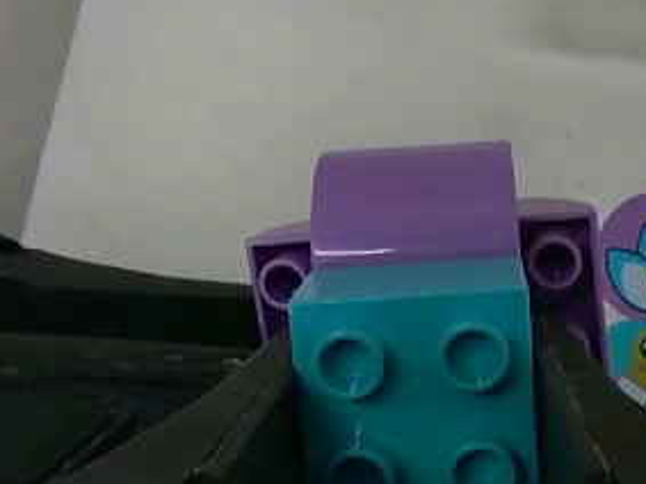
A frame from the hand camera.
[request] How far away from the viewer does the spot at pixel (475,446) sit? Round it.
[reply] 5 inches
[request] How far away from the viewer does the spot at pixel (76,39) sit? Round it.
[reply] 27 inches
[request] How far away from the viewer does the spot at pixel (517,295) sit? Round it.
[reply] 5 inches
[request] How far away from the viewer does the spot at pixel (204,85) sit? Round it.
[reply] 21 inches
[request] How far away from the viewer does the spot at pixel (553,158) sit? Round it.
[reply] 13 inches
[request] How far away from the viewer does the spot at pixel (19,108) sit? Round it.
[reply] 29 inches
[request] Is the spot at pixel (592,128) in excess of 6 inches from the lens?
[reply] yep
[request] Not the pixel distance, the real one: how far is the spot at pixel (76,39) from the spot at pixel (592,128)? Round it.
[reply] 18 inches
